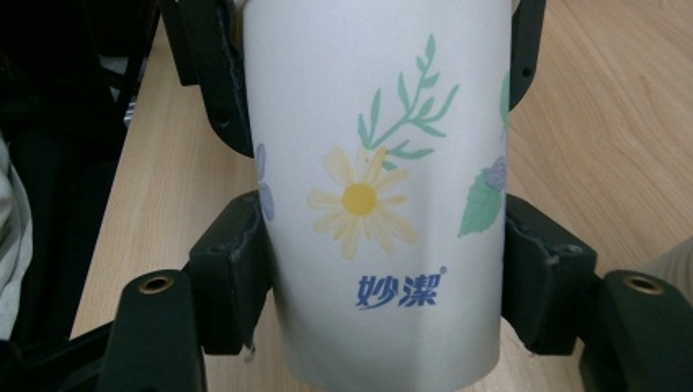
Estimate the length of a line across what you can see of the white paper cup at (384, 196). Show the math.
Actual size ≈ 4.8 cm
Edges: (262, 196), (504, 196)
Size in the image = 504 − 262 = 242 px
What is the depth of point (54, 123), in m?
0.290
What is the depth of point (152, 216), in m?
0.209
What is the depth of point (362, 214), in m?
0.066
